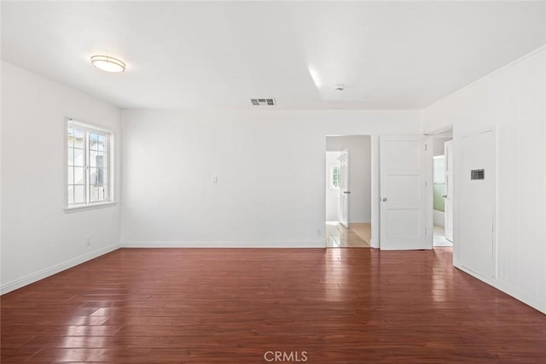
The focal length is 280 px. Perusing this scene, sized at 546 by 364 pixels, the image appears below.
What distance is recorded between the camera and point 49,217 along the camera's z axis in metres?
3.78

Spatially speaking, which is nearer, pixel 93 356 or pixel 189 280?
pixel 93 356

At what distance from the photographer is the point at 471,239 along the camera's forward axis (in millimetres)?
3834

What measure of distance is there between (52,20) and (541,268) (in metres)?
5.07

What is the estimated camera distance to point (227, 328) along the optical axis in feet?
8.02

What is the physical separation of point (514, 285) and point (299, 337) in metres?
2.60

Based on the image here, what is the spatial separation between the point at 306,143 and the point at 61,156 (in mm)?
3960

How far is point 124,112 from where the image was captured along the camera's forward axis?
5375 mm

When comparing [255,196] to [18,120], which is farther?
[255,196]

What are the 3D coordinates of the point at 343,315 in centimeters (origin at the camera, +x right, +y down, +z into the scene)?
(68, 128, 266)

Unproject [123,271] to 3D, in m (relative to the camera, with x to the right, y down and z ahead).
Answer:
(-2.16, 1.29, 4.00)

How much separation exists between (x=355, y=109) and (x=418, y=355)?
4.22 m

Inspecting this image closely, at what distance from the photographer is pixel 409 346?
219 cm

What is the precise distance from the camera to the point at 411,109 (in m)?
5.27

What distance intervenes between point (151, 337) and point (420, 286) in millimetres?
3010

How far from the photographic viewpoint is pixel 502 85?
329cm

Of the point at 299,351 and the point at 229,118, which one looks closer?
the point at 299,351

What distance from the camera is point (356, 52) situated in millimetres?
2900

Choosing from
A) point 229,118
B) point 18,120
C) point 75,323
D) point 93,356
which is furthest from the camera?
point 229,118

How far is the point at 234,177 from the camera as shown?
5.42 metres

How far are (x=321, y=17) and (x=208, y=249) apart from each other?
4.26 meters

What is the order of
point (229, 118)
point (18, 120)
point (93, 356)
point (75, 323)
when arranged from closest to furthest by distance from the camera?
1. point (93, 356)
2. point (75, 323)
3. point (18, 120)
4. point (229, 118)

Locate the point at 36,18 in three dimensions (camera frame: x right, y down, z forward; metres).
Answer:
(-1.98, -1.37, 2.31)
